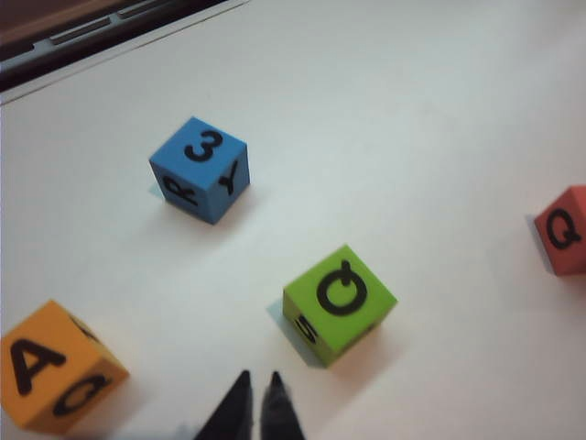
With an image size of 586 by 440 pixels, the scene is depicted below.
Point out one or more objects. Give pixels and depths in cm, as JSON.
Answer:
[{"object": "green cube", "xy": [339, 303], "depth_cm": 25.0}, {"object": "block", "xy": [55, 368], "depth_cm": 22.4}]

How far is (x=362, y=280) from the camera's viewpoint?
258 mm

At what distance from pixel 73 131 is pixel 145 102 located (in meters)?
0.067

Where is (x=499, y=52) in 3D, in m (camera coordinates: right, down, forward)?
(0.213, -0.181, 0.449)

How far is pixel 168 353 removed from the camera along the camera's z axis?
0.915 ft

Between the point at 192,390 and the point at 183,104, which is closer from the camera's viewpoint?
the point at 192,390

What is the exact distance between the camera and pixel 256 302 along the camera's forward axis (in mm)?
299

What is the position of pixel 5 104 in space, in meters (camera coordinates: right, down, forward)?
(-0.268, -0.106, 0.378)

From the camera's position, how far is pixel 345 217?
1.110 feet

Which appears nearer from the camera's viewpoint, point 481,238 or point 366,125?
point 481,238

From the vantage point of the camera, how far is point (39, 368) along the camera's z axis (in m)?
0.223

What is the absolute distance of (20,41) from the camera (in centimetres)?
42.2

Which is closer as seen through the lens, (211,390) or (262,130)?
(211,390)

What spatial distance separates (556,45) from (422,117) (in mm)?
203

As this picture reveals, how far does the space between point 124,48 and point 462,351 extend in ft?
1.357

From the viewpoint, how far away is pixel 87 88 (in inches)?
15.49

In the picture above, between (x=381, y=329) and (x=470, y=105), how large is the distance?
24.6cm

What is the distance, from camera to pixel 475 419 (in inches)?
10.57
